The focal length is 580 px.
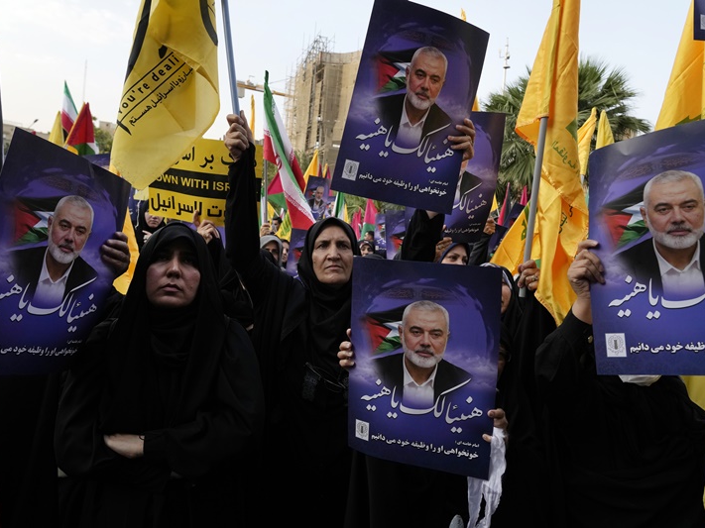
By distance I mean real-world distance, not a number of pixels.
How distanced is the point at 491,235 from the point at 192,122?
3.37 metres

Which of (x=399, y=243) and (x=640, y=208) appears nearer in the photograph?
(x=640, y=208)

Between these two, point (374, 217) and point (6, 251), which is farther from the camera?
point (374, 217)

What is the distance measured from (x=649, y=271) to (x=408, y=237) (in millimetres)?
1378

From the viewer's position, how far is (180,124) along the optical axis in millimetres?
2682

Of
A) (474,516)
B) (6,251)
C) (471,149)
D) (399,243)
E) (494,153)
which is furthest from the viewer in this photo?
(399,243)

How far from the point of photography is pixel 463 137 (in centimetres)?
243

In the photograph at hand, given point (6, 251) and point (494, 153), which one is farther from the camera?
point (494, 153)

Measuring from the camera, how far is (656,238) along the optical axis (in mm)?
1734

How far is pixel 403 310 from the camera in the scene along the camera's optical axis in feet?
6.63

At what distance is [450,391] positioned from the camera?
1951 mm

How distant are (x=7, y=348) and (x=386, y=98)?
1635 millimetres

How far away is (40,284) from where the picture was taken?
5.87 feet

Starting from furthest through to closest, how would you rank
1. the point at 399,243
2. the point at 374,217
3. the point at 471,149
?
the point at 374,217, the point at 399,243, the point at 471,149

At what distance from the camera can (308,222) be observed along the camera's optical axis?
17.2 ft

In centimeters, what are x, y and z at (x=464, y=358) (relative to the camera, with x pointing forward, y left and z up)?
(194, -37, -31)

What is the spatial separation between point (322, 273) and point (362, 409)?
2.98 ft

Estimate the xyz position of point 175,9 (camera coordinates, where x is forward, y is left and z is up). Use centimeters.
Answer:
(262, 81, 116)

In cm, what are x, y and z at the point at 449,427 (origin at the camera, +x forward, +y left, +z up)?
(194, -32, -54)

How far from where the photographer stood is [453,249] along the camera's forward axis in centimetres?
411

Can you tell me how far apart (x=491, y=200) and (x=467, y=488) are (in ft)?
6.76

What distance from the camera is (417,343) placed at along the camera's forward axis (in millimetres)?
1991

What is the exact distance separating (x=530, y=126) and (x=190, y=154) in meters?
2.01
